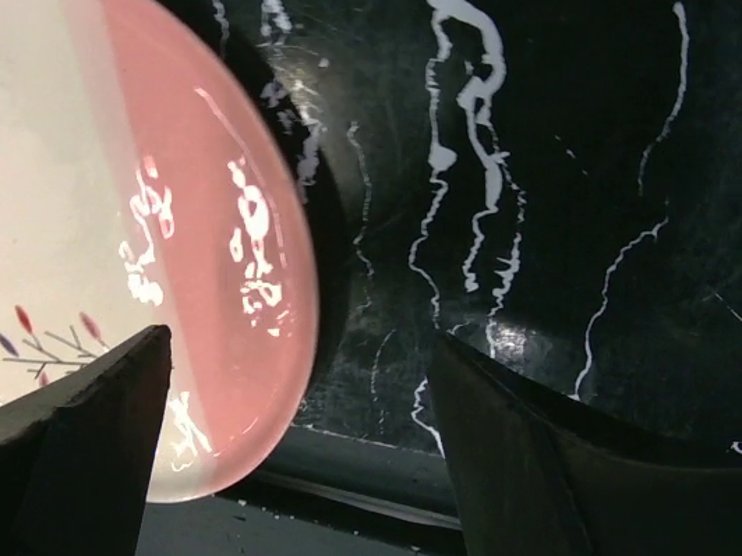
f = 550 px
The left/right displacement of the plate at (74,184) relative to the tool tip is 0.08 m left.
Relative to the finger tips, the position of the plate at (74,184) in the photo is higher.
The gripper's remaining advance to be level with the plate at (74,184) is 0.07 m.
